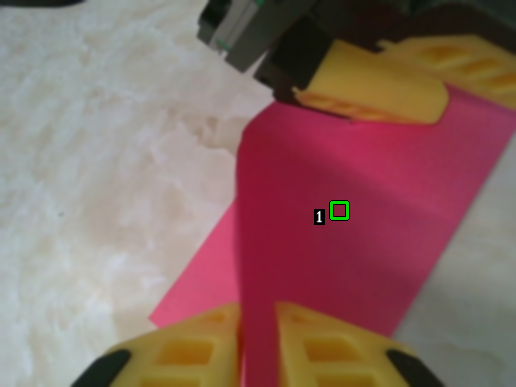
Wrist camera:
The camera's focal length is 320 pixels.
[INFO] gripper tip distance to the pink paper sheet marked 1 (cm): 6.6
